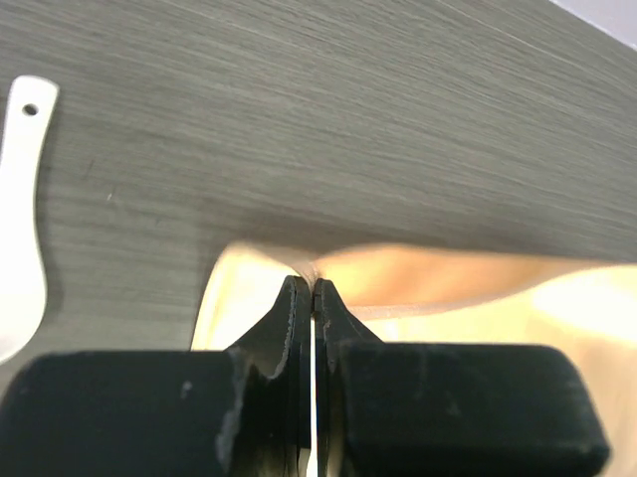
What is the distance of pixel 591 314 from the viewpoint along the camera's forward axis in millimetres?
333

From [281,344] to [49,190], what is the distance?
0.180m

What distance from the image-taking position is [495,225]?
1.004ft

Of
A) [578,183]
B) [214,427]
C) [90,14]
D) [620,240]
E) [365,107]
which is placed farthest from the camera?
[620,240]

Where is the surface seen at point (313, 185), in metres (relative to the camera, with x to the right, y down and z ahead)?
(-0.004, -0.035, 0.250)

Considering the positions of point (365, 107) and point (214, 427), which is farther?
point (365, 107)

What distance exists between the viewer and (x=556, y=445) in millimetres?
29

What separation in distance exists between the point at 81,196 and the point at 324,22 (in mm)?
178

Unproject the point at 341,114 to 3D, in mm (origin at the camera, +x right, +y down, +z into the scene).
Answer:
(15, -82, 254)

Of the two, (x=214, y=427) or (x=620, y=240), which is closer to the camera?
(x=214, y=427)

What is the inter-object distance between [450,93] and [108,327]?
0.271 meters

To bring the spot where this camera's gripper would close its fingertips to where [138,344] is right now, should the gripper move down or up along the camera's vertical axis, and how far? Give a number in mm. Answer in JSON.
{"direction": "down", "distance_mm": 40}

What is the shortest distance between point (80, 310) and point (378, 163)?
7.85 inches

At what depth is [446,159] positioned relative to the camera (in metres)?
0.286

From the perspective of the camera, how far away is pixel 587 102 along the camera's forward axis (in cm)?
33.6

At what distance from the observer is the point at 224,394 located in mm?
32

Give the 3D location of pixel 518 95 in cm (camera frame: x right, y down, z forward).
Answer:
(15.7, -11.5, 30.7)

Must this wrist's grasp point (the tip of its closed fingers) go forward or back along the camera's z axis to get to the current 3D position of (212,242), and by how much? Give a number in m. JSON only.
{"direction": "forward", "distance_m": 0.080}

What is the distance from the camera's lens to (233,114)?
0.230 meters

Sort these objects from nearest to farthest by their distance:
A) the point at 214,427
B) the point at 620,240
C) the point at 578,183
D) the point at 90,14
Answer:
1. the point at 214,427
2. the point at 90,14
3. the point at 578,183
4. the point at 620,240

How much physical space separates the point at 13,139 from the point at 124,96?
0.056 m

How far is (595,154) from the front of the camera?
34.4 cm

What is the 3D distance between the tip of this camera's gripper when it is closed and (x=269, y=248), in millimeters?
97

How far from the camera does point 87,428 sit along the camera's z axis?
0.030 meters

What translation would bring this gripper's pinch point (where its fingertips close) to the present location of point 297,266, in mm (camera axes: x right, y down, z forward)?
(-11, -2, 99)

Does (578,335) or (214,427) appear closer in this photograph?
(214,427)

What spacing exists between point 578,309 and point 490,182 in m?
0.139
